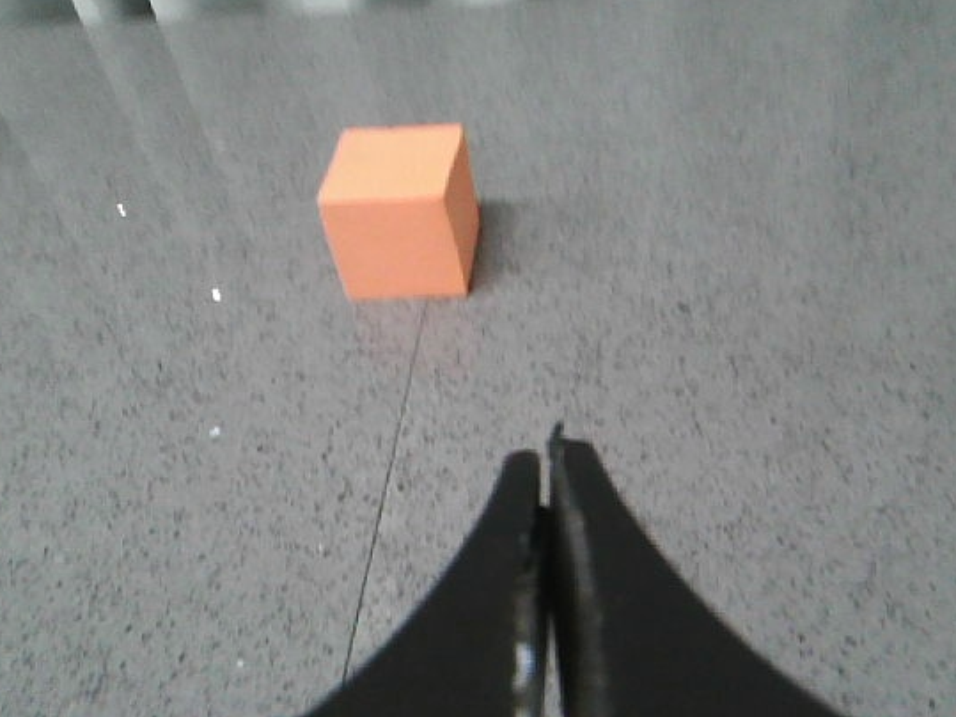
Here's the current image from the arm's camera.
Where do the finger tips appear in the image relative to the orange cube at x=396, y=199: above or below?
below
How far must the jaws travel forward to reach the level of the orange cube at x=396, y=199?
27.7 centimeters
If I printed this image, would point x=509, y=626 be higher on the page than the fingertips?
no
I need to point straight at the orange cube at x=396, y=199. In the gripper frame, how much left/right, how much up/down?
left by 6.7 centimeters / down by 3.5 centimeters
